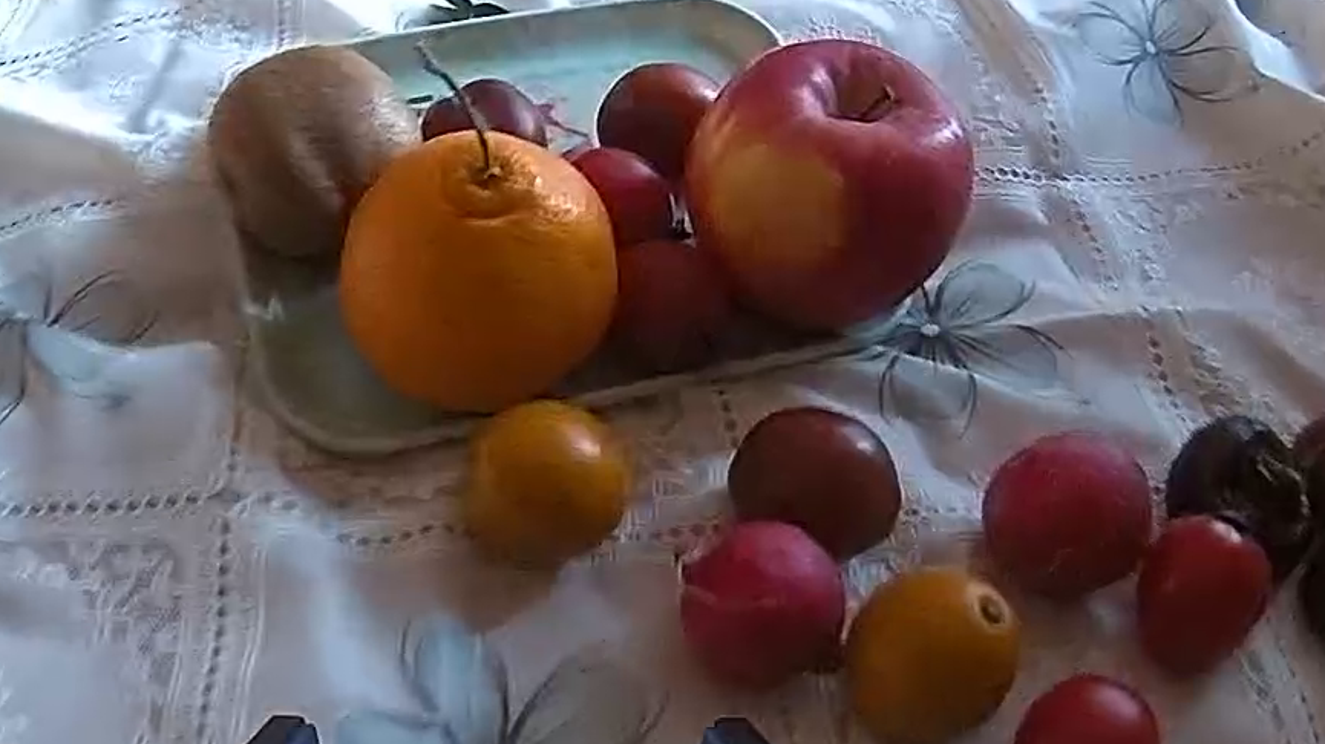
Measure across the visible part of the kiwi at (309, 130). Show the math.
True size ≈ 6.2 cm
Edge pixels: (239, 240), (359, 53)
Apparent size = √((359 − 239)² + (240 − 53)²) = 222 px
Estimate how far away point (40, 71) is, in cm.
40.5
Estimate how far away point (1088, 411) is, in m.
0.288
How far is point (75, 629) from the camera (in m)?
0.246
